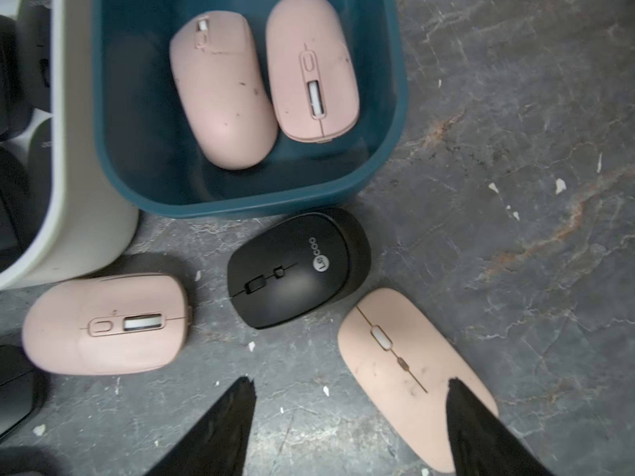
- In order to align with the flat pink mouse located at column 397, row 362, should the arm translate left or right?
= right
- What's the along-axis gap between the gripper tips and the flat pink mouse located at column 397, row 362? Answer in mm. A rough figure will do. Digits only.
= 49
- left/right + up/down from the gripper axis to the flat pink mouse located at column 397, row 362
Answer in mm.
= 26 right / 45 down
